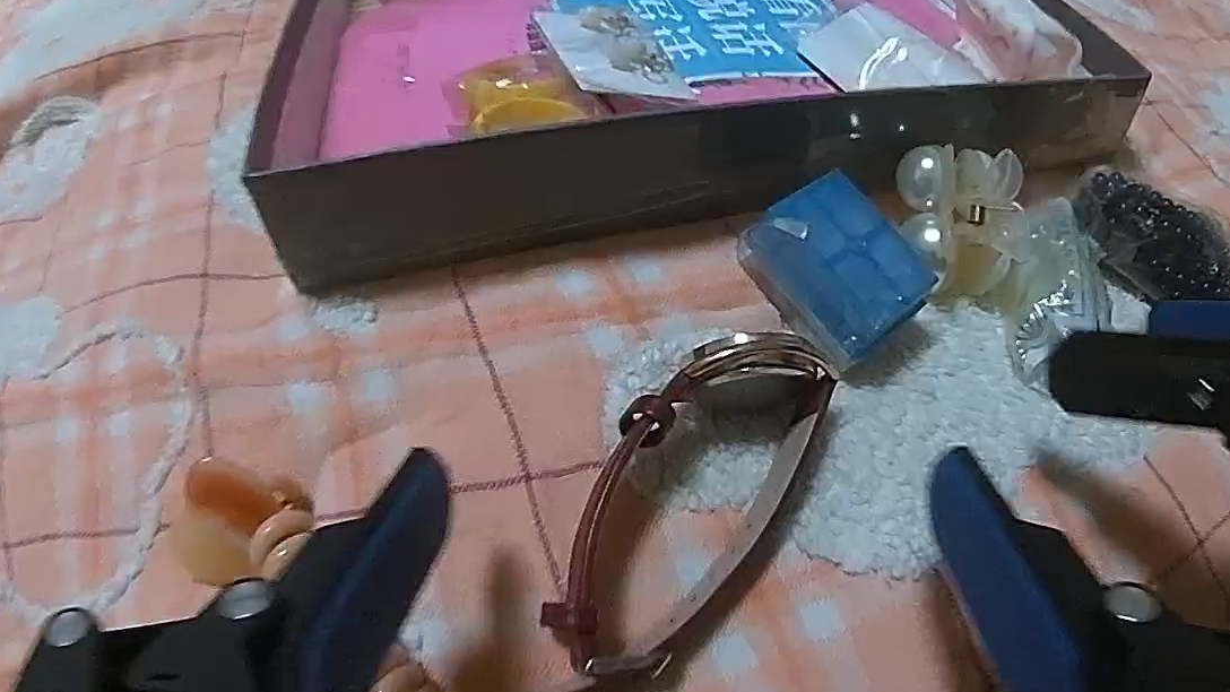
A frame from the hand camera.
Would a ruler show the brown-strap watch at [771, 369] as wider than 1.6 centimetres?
Yes
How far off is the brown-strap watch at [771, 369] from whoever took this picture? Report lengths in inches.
Approx. 6.1 inches
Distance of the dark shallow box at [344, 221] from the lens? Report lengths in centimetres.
Approx. 15.9 centimetres
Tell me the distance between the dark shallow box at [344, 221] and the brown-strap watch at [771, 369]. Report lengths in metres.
Approx. 0.110 metres
